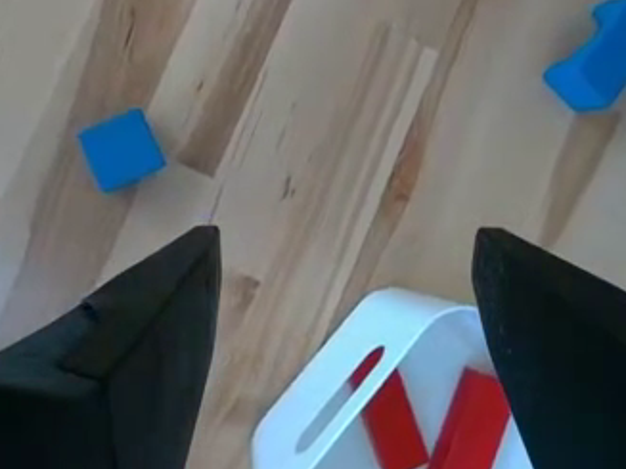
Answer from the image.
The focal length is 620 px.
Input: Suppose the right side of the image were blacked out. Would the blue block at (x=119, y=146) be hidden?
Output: no
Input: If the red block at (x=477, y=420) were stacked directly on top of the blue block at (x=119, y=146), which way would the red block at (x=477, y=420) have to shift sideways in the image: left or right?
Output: left
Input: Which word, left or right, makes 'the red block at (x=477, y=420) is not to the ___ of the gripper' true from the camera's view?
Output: left
